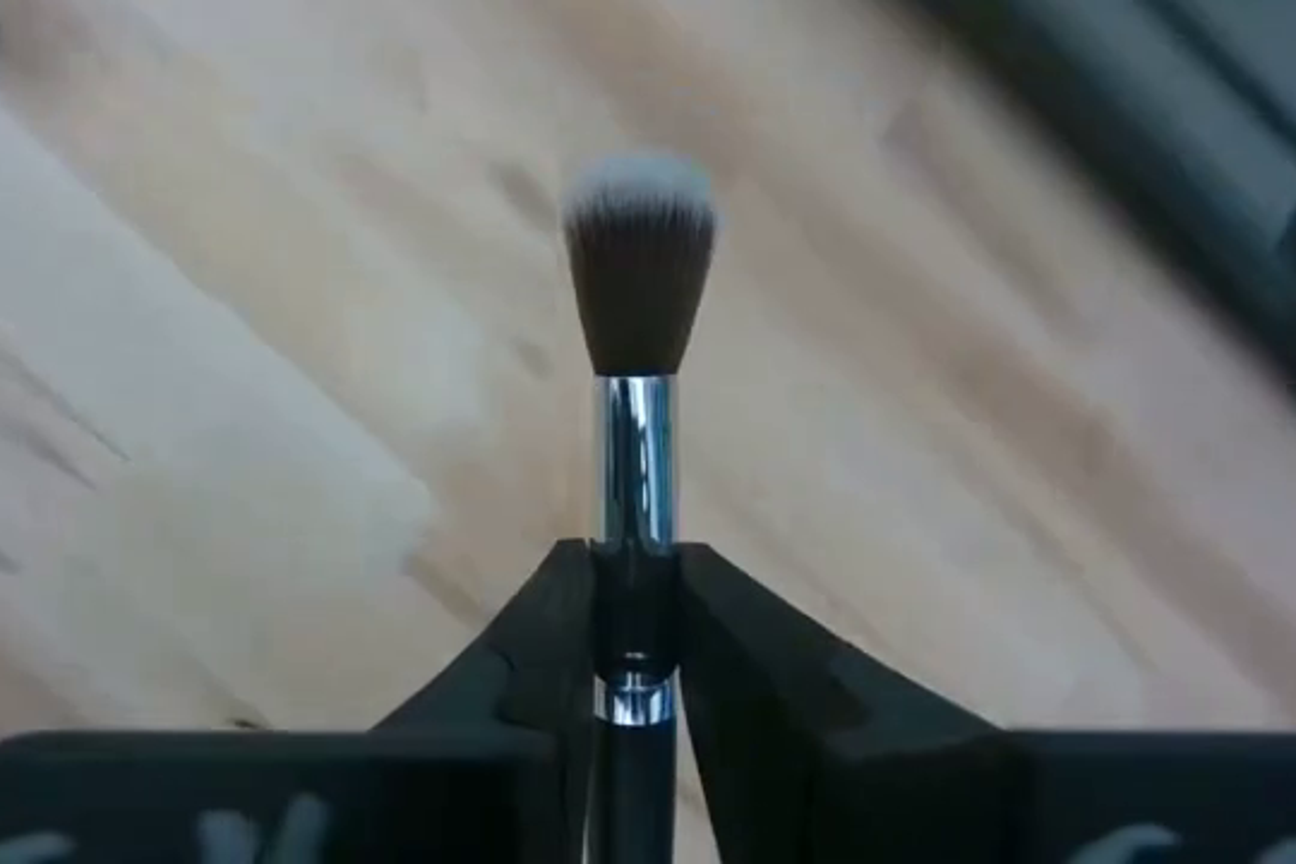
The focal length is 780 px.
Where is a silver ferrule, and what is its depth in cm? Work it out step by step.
Pixel: (634, 399)
Endpoints: (636, 378), (636, 538)
Size in pixels = 538 - 378 = 160 px
Physical size ≈ 2.0 cm
Depth = focal length * physical size / size in pixels = 780 * 2.0 / 160 = 9.8 cm
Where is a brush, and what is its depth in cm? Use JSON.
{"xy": [639, 214], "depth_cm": 9.3}
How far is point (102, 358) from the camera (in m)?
0.192
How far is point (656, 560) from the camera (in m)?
0.096
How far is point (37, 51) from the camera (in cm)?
20.0
